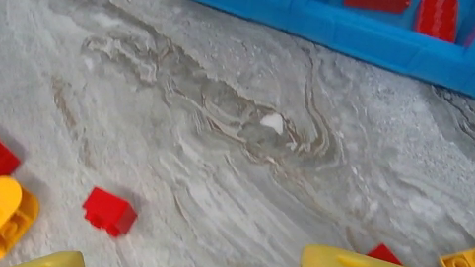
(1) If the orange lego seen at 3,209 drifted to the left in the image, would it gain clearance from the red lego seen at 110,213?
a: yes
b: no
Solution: a
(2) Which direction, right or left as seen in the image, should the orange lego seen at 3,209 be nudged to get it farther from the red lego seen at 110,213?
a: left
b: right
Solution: a
